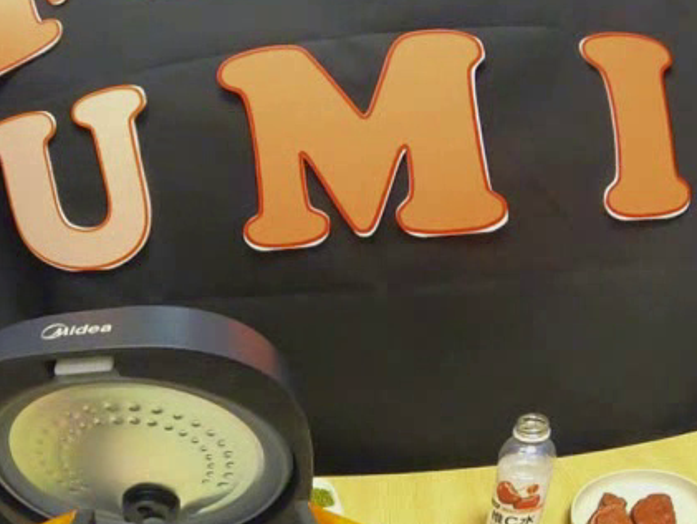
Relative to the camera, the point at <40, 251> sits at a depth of 31in.
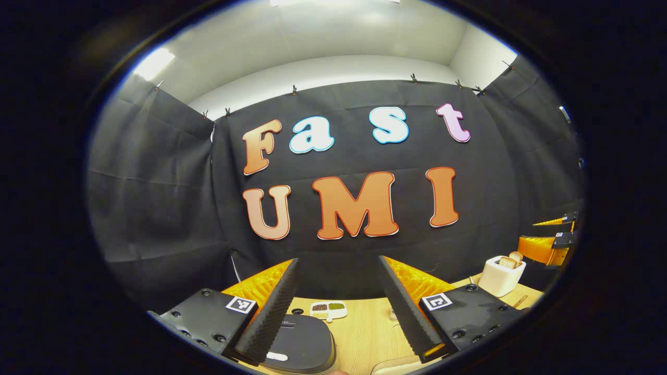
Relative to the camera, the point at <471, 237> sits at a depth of 24in.
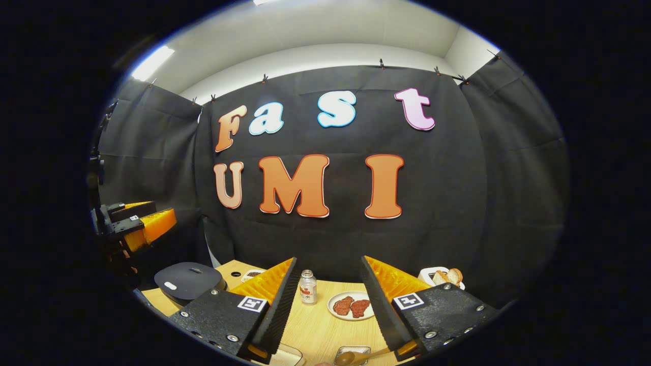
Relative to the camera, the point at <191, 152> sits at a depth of 37in.
